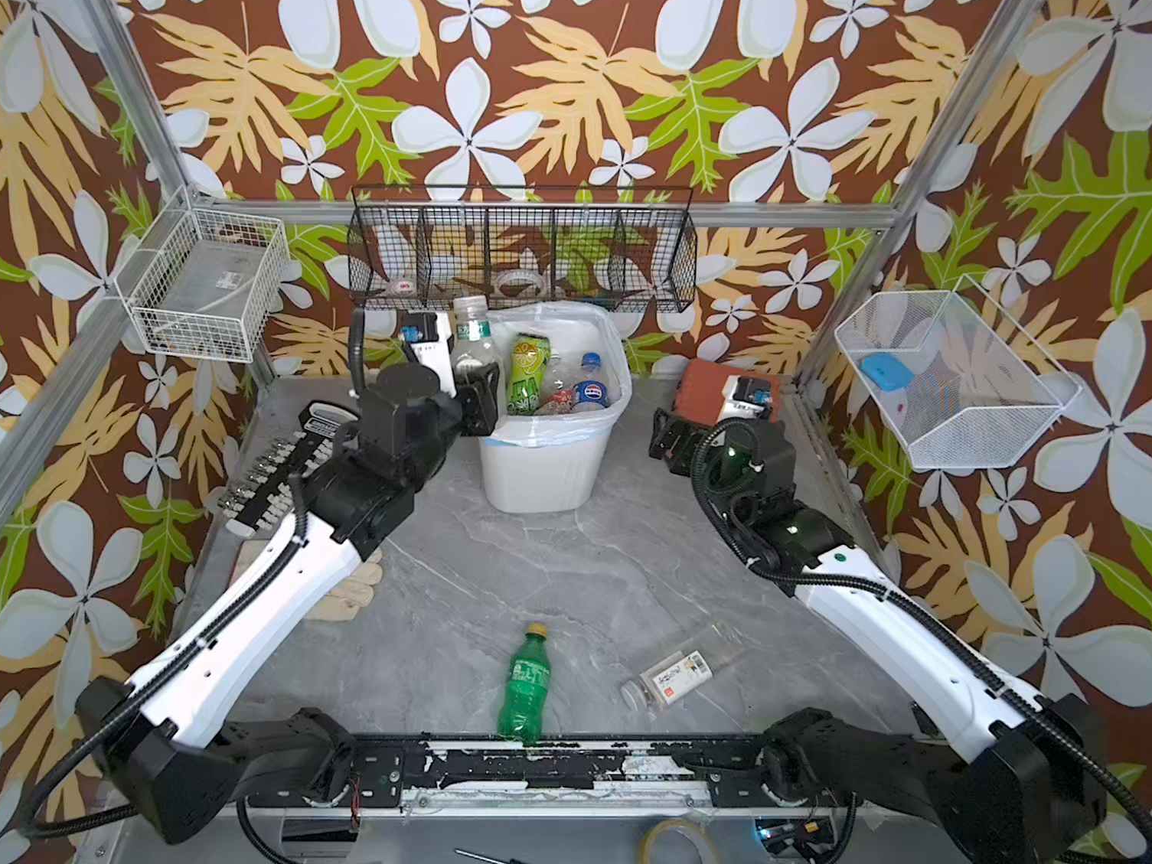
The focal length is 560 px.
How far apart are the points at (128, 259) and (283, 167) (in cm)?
27.4
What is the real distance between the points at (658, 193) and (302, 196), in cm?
59.2
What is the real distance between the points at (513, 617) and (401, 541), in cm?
24.0
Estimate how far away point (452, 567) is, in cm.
95.0
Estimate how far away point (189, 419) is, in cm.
97.6
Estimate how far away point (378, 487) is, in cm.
49.8
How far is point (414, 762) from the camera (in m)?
0.771
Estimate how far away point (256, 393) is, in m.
1.234
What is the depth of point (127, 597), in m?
0.821
